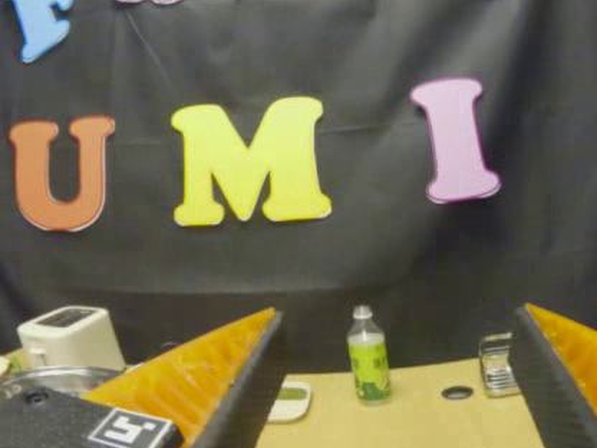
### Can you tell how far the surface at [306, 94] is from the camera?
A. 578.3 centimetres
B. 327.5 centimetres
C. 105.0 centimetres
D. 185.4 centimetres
C

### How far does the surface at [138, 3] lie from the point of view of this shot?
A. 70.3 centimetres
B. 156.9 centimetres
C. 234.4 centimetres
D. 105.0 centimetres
D

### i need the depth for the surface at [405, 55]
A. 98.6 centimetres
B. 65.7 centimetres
A

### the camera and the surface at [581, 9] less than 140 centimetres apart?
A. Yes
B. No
A

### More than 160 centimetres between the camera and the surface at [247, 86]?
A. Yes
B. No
B

